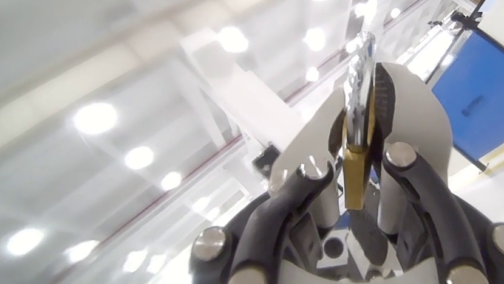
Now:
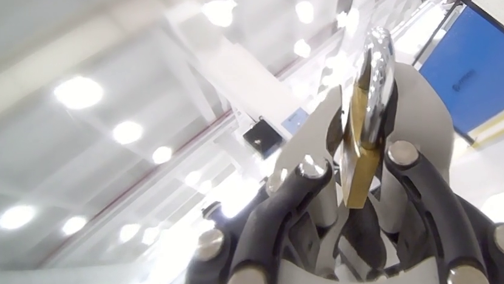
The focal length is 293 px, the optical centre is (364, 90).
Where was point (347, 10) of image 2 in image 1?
[355, 37]
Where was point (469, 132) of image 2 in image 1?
[481, 158]
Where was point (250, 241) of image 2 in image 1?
on the gripper
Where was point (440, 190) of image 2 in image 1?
on the gripper
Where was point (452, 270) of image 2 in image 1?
on the gripper
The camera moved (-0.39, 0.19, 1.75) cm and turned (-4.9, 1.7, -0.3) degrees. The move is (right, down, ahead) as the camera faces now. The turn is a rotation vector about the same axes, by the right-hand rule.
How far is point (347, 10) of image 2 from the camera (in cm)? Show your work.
Same point in image 1: (355, 37)
Lens distortion: small
With the camera's turn undone = (355, 37) rotated by (4.9, -1.7, 0.3) degrees = (346, 10)
Parallax in x = 346 - 347 = -1 px, too small to triangulate
Depth ≈ 724.7 cm
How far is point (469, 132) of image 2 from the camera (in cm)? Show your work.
Same point in image 1: (481, 158)
Lens distortion: small
With the camera's turn undone = (481, 158) rotated by (4.9, -1.7, 0.3) degrees = (469, 132)
Parallax in x = 469 - 469 = 0 px, too small to triangulate
Depth ≈ 331.9 cm
